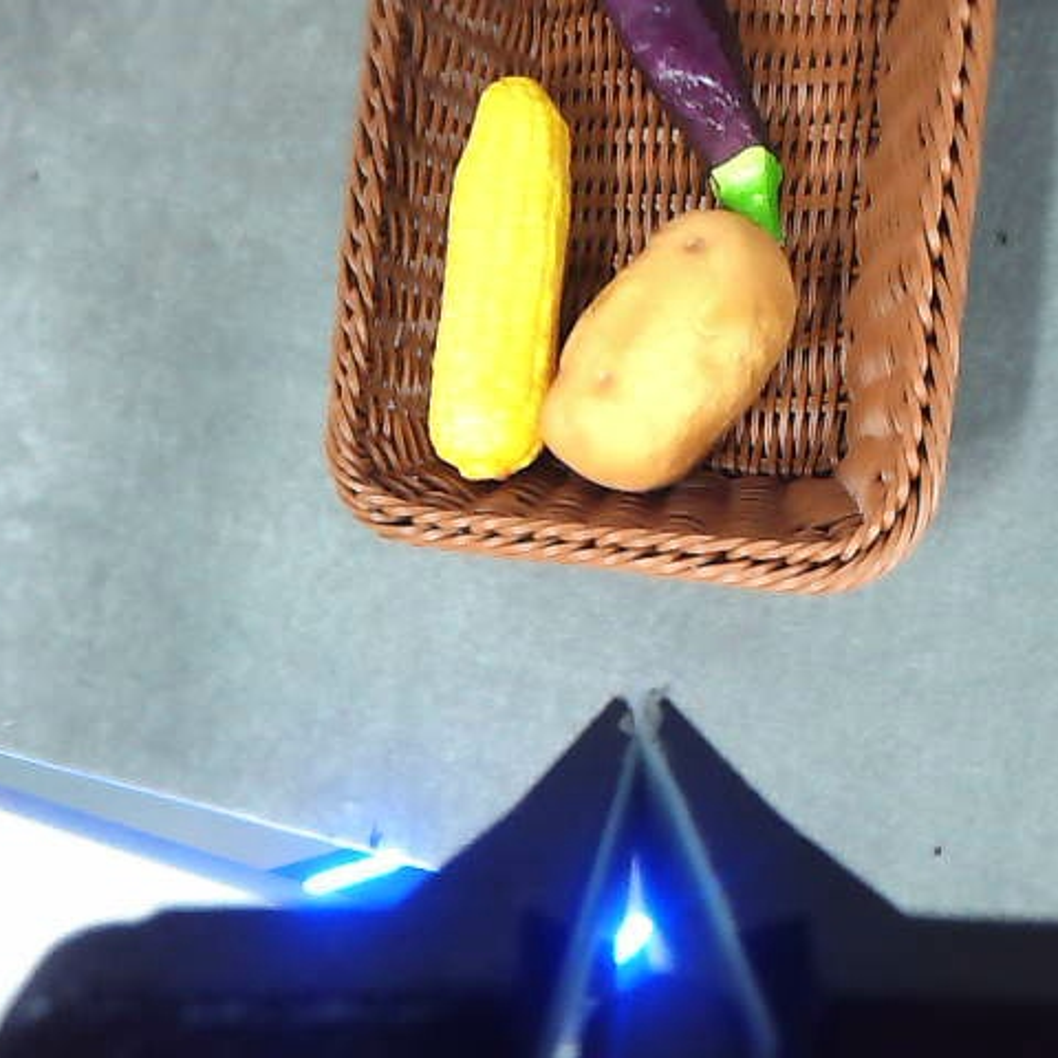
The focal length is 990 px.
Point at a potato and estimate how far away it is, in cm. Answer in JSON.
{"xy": [668, 351], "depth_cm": 28.4}
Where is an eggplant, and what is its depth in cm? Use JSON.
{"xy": [691, 91], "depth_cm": 31.0}
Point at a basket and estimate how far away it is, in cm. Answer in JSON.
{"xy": [882, 331], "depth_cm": 29.6}
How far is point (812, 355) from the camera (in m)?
0.33
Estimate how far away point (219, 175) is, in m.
0.41
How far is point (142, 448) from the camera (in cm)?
42.3
